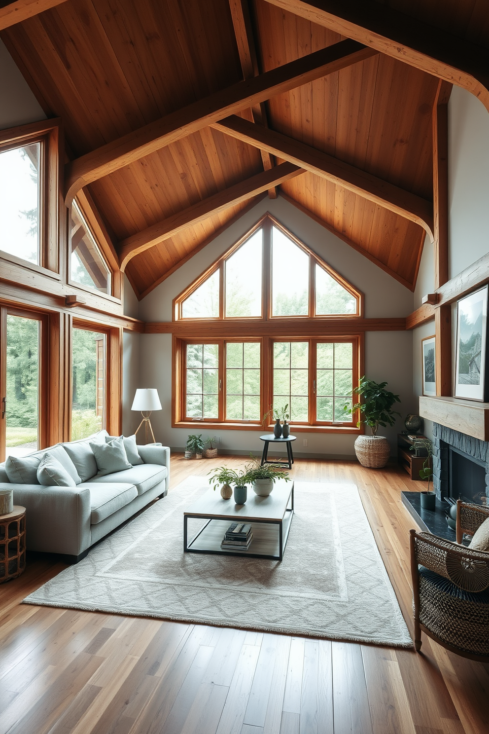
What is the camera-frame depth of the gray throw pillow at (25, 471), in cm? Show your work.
Edge pixels: (4, 463), (40, 463)
Actual size across the line of sight ≈ 29.7 cm
Size in pixels = 40 − 4 = 36 px
Focal length ≈ 420 px
Distance = focal length × actual size ÷ size in pixels = 420 × 29.7 ÷ 36 = 346.5 cm
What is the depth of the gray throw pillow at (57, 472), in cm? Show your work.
Edge pixels: (46, 453), (72, 486)
Actual size across the line of sight ≈ 35.0 cm
Size in pixels = √((72 − 46)² + (486 − 453)²) = 42 px
Distance = focal length × actual size ÷ size in pixels = 420 × 35.0 ÷ 42 = 350.0 cm
